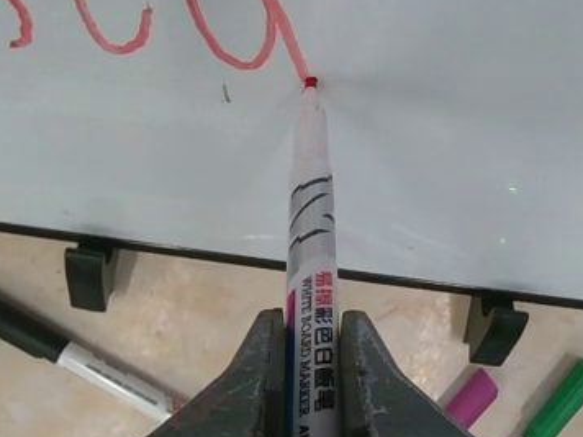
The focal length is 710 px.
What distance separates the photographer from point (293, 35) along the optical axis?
7.08 inches

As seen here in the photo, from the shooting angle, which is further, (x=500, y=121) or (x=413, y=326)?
(x=413, y=326)

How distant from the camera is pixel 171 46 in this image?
0.187m

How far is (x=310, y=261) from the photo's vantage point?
0.140 m

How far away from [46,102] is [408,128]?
0.342 ft

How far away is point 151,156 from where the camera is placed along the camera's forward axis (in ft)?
0.737

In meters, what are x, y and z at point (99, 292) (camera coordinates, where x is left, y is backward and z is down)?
(0.070, -0.264, 0.027)

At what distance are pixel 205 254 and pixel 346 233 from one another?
56 millimetres

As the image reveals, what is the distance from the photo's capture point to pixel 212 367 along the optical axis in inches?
11.28

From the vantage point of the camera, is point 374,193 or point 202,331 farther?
point 202,331

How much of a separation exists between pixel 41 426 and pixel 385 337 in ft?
0.468

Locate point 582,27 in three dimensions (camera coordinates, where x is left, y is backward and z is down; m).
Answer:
(-0.070, -0.165, -0.046)

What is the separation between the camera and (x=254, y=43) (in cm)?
18.3

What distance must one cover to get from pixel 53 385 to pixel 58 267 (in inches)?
1.88

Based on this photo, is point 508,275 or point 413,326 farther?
point 413,326

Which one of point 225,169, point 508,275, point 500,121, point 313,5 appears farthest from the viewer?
point 508,275

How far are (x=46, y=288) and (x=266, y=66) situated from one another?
14.7 centimetres

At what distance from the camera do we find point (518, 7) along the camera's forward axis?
164mm

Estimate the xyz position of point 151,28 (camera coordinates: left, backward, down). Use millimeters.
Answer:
(35, -183, -48)

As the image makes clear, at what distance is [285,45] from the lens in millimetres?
183

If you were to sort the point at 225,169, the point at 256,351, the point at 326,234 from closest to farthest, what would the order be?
1. the point at 256,351
2. the point at 326,234
3. the point at 225,169

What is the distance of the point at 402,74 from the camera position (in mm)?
186

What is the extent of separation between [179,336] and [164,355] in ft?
0.033
